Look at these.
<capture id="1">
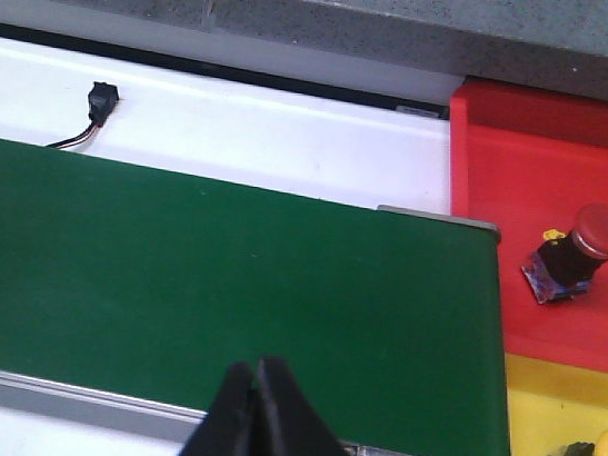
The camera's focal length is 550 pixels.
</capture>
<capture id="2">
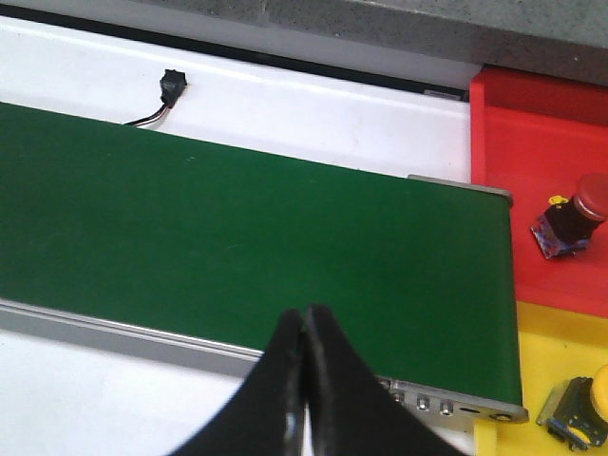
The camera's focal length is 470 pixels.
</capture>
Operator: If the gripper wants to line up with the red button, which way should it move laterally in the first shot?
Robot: Right.
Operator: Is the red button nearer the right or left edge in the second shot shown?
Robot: Right.
